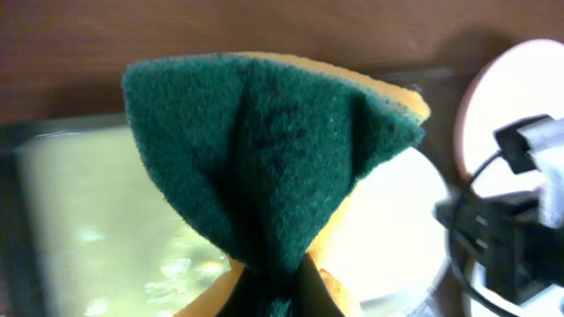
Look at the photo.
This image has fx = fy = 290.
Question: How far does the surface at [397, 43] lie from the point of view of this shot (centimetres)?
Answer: 30.1 centimetres

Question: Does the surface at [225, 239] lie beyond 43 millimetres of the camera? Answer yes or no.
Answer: Yes

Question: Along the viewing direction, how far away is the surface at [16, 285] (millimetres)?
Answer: 218 millimetres

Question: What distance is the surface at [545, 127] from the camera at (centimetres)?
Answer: 20.1 centimetres

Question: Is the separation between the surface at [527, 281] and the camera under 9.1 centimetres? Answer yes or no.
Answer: No

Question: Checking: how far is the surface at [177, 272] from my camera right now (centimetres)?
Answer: 25.4 centimetres

